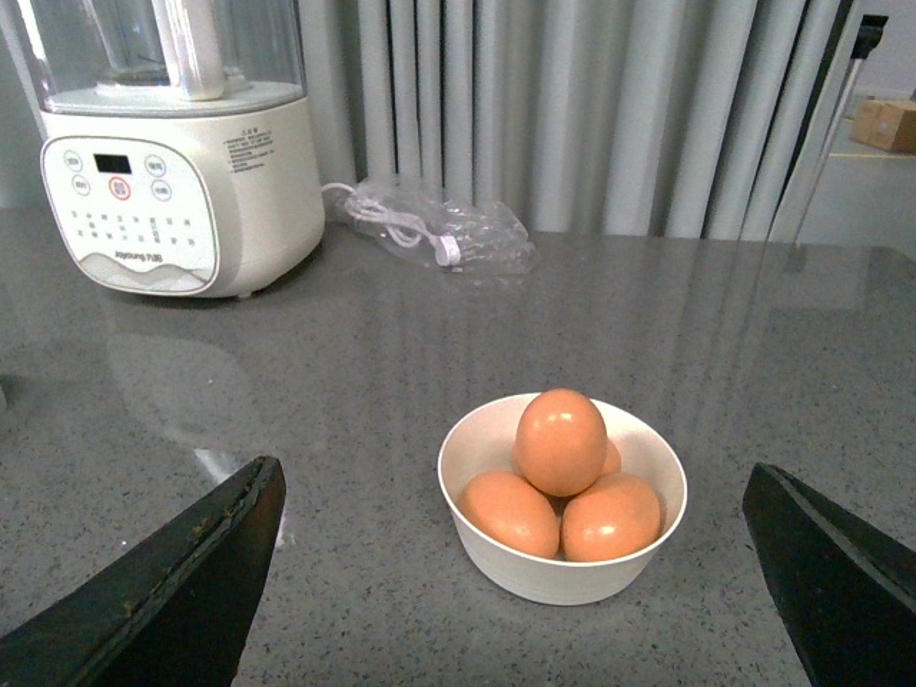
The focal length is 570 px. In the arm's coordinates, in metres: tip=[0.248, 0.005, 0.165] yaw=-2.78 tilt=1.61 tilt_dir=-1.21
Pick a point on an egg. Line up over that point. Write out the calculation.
Egg: at (558, 442)
Spot straight below the gripper: below the image
Gap right in the image ≈ 0.033 m
Gap up in the image ≈ 0.124 m
Image right, in the arm's axes = (cos(yaw), sin(yaw)) = (cos(-2.78), sin(-2.78)) = (-0.935, -0.354)
Image up, in the arm's axes = (-sin(yaw), cos(yaw)) = (0.354, -0.935)
Move = gap right × image right + gap up × image up = 0.033 × (-0.935, -0.354) + 0.124 × (0.354, -0.935) = (0.013, -0.128) m
Target = tip + move = (0.248, 0.005) + (0.013, -0.128) = (0.261, -0.123) m
Distance to move = √(0.013² + (-0.128)²) = 0.129 m
Lined up to begin with (within 0.02 m)? 0.129 ≥ 0.02, so no
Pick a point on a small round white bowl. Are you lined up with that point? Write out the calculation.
Small round white bowl: at (561, 580)
Spot straight below the gripper: below the image
Gap right in the image ≈ 0.031 m
Gap up in the image ≈ 0.087 m
Image right, in the arm's axes = (cos(yaw), sin(yaw)) = (cos(-2.78), sin(-2.78)) = (-0.935, -0.354)
Image up, in the arm's axes = (-sin(yaw), cos(yaw)) = (0.354, -0.935)
Move = gap right × image right + gap up × image up = 0.031 × (-0.935, -0.354) + 0.087 × (0.354, -0.935) = (0.002, -0.092) m
Target = tip + move = (0.248, 0.005) + (0.002, -0.092) = (0.250, -0.087) m
Distance to move = √(0.002² + (-0.092)²) = 0.092 m
Lined up (within 0.02 m)? 0.092 ≥ 0.02, so no
